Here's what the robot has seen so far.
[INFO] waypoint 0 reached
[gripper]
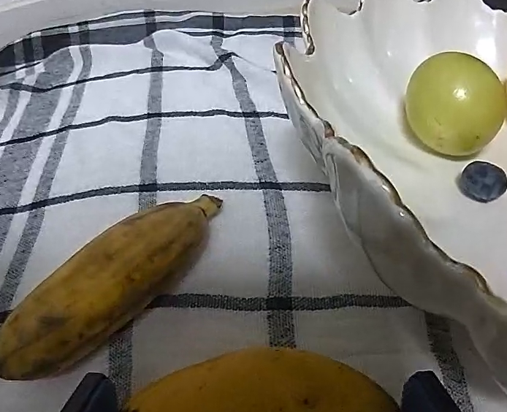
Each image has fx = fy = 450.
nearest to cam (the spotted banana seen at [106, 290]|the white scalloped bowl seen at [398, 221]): white scalloped bowl
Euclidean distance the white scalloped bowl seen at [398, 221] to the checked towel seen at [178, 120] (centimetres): 17.7
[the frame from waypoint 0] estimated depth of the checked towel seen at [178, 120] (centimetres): 24.4
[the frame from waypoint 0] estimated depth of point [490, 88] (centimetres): 17.9
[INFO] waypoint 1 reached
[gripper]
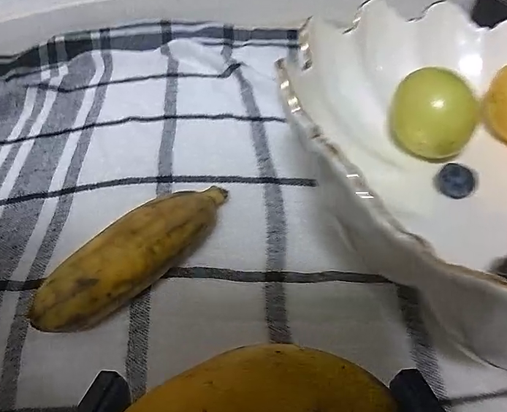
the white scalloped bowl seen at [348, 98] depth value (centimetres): 23.4
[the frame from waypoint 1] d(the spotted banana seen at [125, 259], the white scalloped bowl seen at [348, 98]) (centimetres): 14.4
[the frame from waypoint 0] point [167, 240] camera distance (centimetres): 15.1
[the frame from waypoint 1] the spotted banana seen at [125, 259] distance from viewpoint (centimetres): 16.4
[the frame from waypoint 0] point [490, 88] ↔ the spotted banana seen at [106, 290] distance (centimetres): 17.8
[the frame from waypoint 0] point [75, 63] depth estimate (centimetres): 30.1
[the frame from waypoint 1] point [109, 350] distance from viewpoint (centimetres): 16.0
